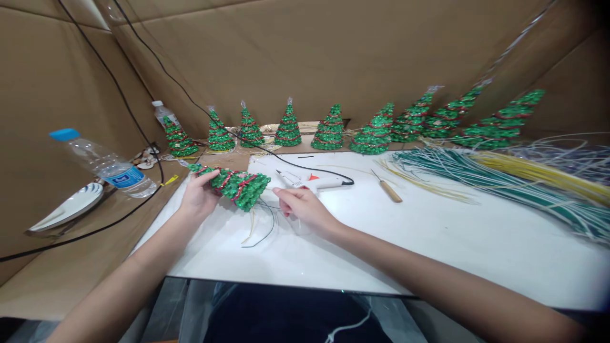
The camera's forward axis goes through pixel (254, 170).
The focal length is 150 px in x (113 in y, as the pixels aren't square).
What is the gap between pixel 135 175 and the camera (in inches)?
13.45

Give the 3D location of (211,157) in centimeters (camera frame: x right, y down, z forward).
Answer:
(-14.6, -5.8, 51.6)

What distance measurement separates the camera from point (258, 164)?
465 mm

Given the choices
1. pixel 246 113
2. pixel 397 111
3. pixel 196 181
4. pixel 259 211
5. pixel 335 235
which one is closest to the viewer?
pixel 335 235

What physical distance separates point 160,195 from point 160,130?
364mm

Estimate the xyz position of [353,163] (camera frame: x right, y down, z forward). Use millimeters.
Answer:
(274, -26, 415)

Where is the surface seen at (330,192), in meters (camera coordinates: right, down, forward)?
(0.170, 0.065, 0.336)

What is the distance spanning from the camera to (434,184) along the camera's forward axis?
12.78 inches

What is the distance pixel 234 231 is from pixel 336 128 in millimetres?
449

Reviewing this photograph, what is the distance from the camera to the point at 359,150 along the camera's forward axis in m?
0.453

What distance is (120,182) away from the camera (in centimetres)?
32.2

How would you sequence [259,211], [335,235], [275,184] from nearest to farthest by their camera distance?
[335,235] → [259,211] → [275,184]

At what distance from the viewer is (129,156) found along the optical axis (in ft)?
1.540

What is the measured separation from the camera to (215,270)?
22.8 centimetres

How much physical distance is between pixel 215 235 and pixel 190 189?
0.411 ft

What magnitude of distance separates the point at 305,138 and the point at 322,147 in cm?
11.6

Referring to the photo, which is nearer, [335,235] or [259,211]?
[335,235]

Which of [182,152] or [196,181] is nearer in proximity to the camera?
[196,181]

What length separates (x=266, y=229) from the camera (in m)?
0.276

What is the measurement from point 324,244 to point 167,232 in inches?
9.74

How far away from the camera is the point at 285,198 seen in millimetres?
240

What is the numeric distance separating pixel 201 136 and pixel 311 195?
597 millimetres

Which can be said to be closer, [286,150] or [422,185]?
[422,185]
